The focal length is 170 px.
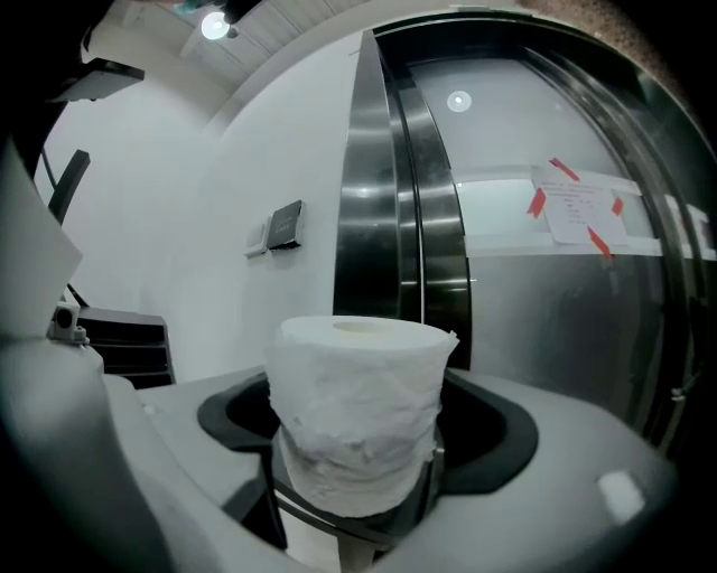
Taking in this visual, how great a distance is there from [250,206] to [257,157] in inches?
10.33

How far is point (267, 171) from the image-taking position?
16.09 inches

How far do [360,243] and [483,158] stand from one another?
0.466 meters

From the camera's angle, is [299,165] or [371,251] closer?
[371,251]

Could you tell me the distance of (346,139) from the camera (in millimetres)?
225

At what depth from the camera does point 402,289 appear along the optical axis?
16.2cm

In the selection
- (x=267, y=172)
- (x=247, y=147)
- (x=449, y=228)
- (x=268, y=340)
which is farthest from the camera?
(x=247, y=147)

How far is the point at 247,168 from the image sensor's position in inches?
19.24

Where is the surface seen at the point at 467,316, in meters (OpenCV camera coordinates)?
(0.222, 0.063, 0.310)

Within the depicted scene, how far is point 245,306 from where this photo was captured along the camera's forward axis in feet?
1.113

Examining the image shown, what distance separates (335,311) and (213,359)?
1.616 ft

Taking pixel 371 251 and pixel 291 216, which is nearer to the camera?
pixel 371 251

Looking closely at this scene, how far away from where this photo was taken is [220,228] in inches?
18.76

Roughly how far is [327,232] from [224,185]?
0.704m

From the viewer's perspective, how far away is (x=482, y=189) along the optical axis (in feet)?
1.072

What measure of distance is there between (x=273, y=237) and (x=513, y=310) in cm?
51.1

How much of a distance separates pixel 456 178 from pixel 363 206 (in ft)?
1.131

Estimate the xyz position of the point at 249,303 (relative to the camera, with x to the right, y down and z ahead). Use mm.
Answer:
(-244, 41, 335)

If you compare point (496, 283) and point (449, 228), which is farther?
point (449, 228)

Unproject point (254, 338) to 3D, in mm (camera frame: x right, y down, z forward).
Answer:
(-218, 111, 311)

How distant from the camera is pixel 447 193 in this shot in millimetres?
354

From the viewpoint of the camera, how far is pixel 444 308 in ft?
1.078

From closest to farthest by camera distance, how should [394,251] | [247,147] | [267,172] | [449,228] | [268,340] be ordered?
[394,251] → [268,340] → [449,228] → [267,172] → [247,147]
